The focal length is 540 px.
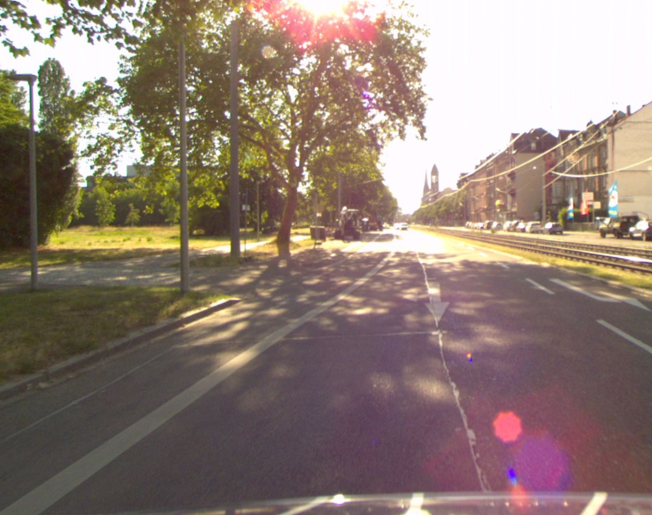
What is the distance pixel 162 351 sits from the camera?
8579 millimetres

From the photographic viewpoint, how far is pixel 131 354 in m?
8.40

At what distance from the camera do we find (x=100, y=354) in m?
8.04

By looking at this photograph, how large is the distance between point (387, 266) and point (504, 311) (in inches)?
435

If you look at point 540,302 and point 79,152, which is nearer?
point 540,302

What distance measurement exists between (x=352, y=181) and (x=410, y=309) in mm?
66613

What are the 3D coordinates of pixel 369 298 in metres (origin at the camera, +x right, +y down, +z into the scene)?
(1.12, 0.94, 12.50)

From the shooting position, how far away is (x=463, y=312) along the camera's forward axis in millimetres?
9623

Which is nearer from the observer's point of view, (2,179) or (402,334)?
(402,334)

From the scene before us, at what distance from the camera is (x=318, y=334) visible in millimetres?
8719

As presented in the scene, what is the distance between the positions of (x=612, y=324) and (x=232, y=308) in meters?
7.82

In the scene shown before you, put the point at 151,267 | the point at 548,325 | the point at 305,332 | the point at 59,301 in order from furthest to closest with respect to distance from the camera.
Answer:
the point at 151,267 > the point at 59,301 > the point at 305,332 > the point at 548,325

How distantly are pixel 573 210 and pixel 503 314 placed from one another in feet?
217

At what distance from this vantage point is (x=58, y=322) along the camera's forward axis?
9501 mm

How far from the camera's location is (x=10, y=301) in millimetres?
12004

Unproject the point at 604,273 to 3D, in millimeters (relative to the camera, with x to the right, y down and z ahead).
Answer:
(7708, 472, 13720)

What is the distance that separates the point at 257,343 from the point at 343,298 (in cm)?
470

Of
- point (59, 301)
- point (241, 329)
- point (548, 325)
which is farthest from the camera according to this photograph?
point (59, 301)

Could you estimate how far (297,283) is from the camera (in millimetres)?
16707

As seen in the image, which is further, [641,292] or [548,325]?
[641,292]

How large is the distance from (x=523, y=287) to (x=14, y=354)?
9863mm

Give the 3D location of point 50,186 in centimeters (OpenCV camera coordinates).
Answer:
(-1223, -339, 2732)

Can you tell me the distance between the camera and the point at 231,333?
9.46 metres
